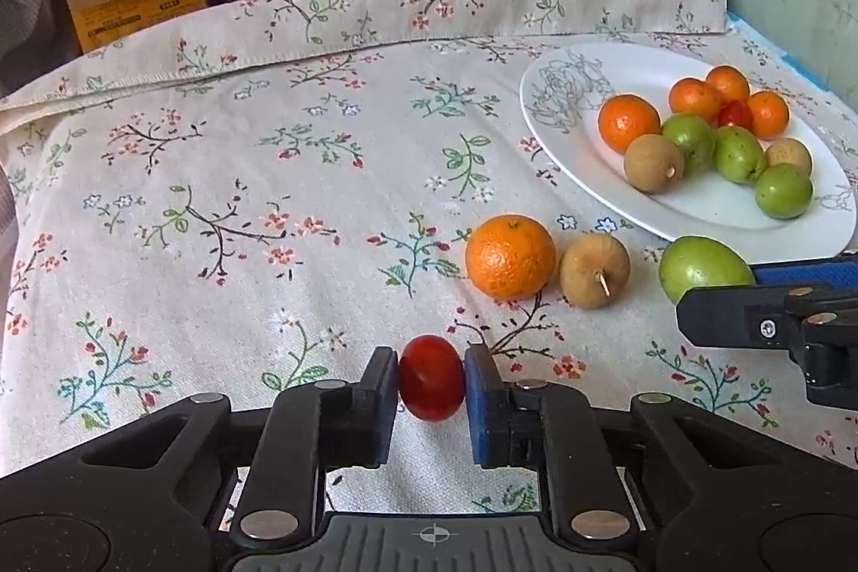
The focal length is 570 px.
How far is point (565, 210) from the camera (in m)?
0.250
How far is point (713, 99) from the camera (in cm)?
29.2
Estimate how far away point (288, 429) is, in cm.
8.5
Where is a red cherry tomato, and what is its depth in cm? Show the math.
Pixel: (429, 368)
Edges: (432, 335), (432, 420)
Apparent span = 420 - 335 = 85 px
True span ≈ 2.3 cm
Depth = focal length · true span / apparent span = 570 · 2.3 / 85 = 15.4 cm
